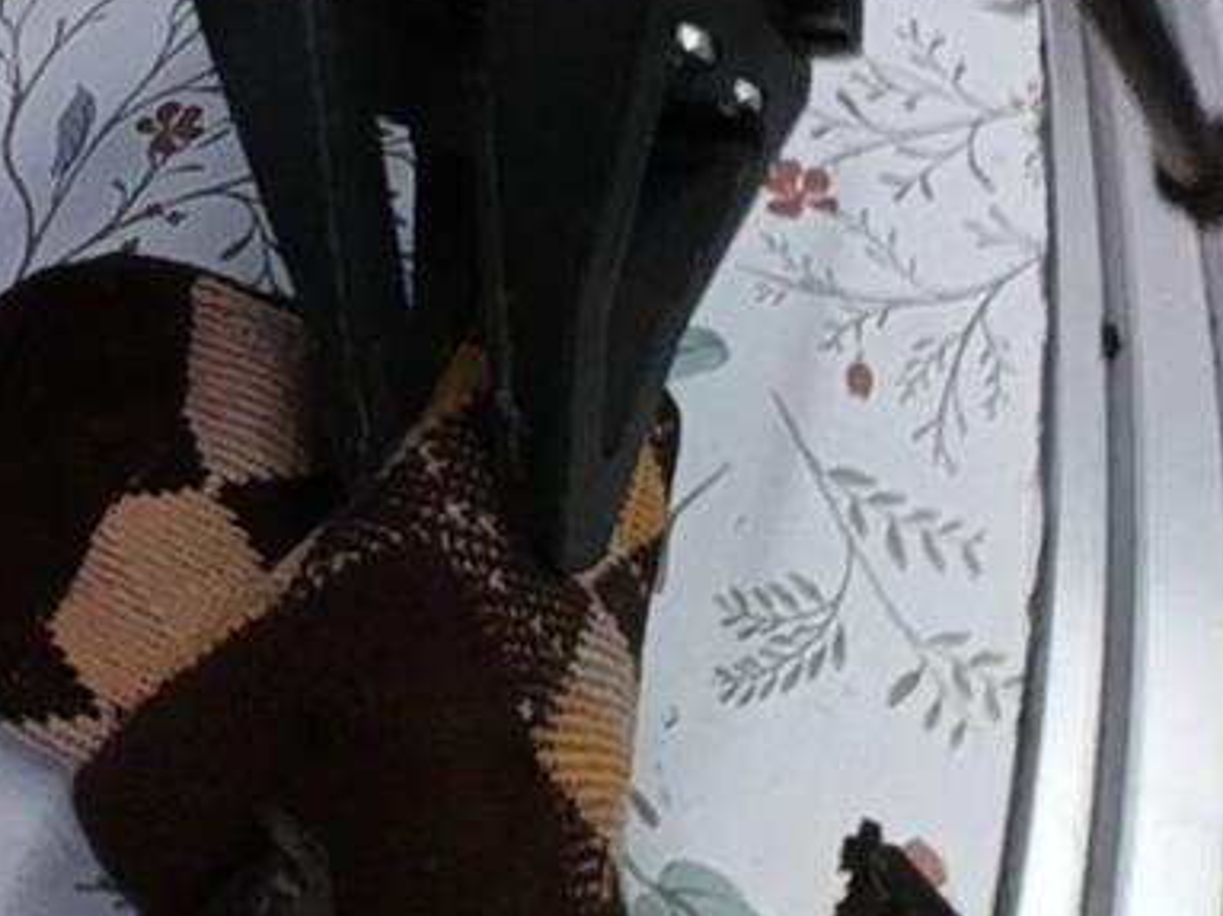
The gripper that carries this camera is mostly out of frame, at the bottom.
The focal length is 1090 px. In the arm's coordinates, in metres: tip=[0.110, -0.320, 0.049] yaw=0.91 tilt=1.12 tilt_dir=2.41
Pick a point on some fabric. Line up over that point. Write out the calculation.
Fabric: at (142, 576)
Where the gripper would land: (569, 906)
Offset right in the image ≈ -0.055 m
Offset up in the image ≈ 0.042 m
Image right, in the arm's axes = (cos(yaw), sin(yaw)) = (cos(0.91), sin(0.91)) = (0.614, 0.790)
Image up, in the arm's axes = (-sin(yaw), cos(yaw)) = (-0.790, 0.614)
Move = offset right · image right + offset up · image up = -0.055 · (0.614, 0.790) + 0.042 · (-0.790, 0.614) = (-0.067, -0.018) m
Goal = tip + move = (0.110, -0.320) + (-0.067, -0.018) = (0.043, -0.338) m
Length of the move = √((-0.067)² + (-0.018)²) = 0.069 m
Lined up before the move (within 0.02 m)? 0.069 ≥ 0.02, so no
